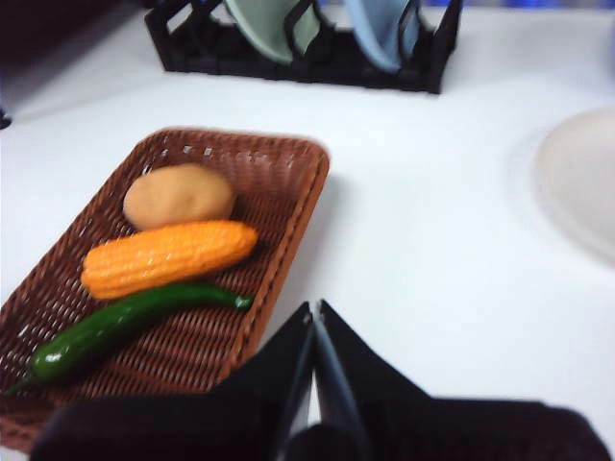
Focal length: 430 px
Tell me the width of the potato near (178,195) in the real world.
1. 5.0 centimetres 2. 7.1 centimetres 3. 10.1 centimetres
1. 5.0 centimetres

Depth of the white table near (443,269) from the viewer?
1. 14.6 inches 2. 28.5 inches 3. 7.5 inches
1. 14.6 inches

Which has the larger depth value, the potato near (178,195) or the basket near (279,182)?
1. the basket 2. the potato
1. the basket

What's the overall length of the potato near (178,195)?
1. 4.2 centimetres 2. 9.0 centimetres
2. 9.0 centimetres

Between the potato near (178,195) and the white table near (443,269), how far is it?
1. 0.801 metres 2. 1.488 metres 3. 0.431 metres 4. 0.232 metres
4. 0.232 metres

